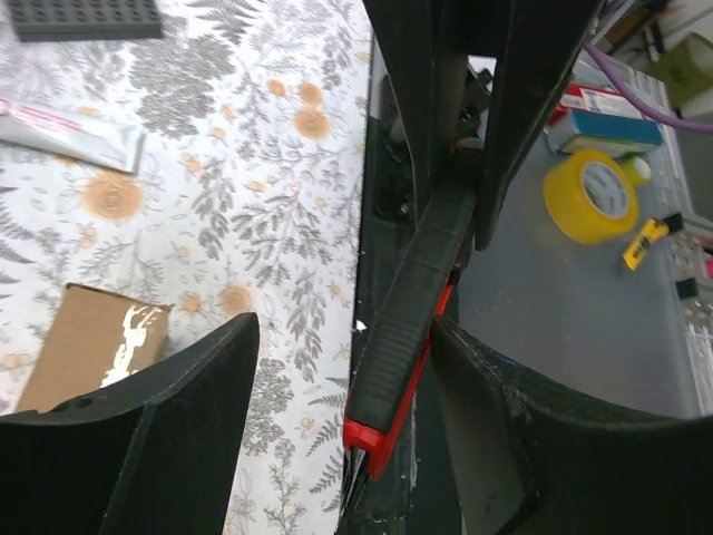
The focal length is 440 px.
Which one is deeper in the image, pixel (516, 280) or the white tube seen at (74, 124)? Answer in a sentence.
Pixel (516, 280) is farther.
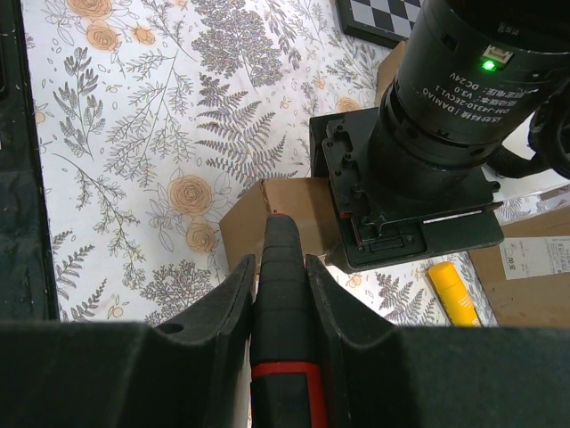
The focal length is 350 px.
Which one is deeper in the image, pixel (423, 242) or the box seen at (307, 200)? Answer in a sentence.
The box seen at (307, 200) is farther.
